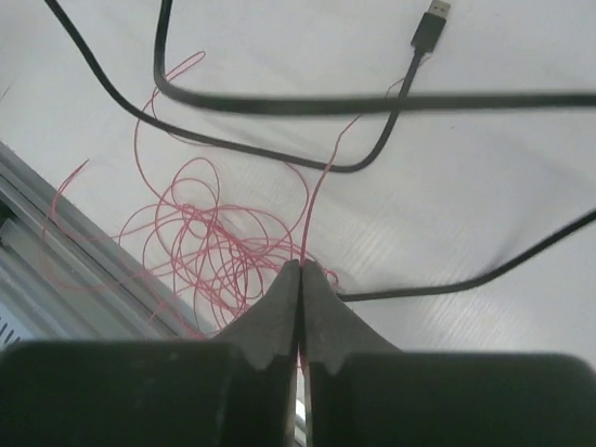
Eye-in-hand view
**Question:** For this image, determine the depth of point (133, 1).
**Answer:** approximately 45.0 centimetres

**Question:** For this image, determine the depth of point (536, 129).
**Answer:** approximately 33.4 centimetres

**Question:** Measure the straight-line distance from point (346, 111) to point (133, 1).
**Answer:** approximately 26.8 centimetres

**Question:** What's the distance to point (346, 111) from the camera position?
**Answer:** approximately 37.5 centimetres

**Question:** Checking: how far is point (169, 64) from my camera right now?
**Answer:** approximately 42.9 centimetres

**Question:** Point (248, 299) and point (169, 64): distance?
**Answer:** approximately 25.0 centimetres

